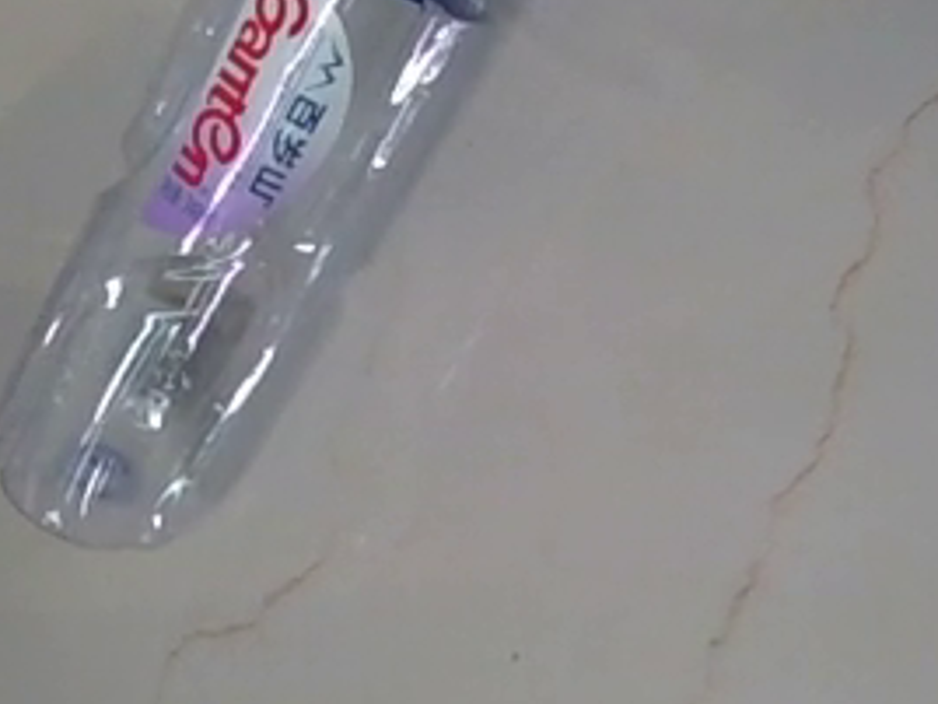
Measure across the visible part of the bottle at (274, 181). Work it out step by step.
Real size ≈ 5.5 cm
Edge pixels: (140, 114), (371, 230)
Size in pixels = √((371 − 140)² + (230 − 114)²) = 258 px
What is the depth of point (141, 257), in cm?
29.5
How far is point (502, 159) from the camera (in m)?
0.290
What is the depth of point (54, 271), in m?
0.427
